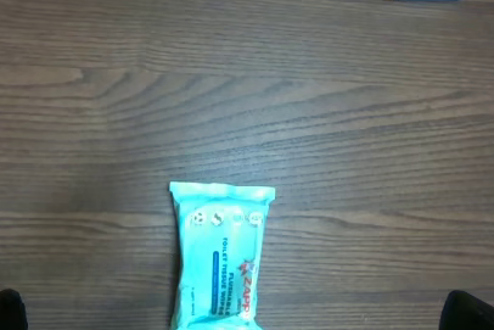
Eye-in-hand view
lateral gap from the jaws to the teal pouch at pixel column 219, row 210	0.6 centimeters left
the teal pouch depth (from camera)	32.5 centimeters
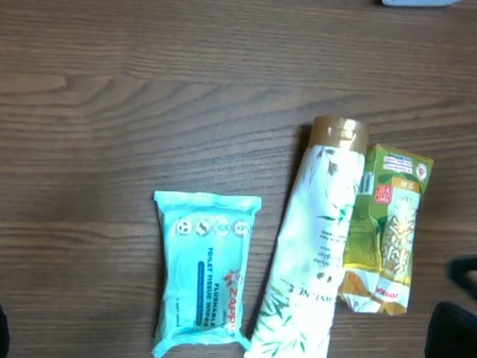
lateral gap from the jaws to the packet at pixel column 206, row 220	0.3 centimeters left
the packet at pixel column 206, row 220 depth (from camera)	31.9 centimeters
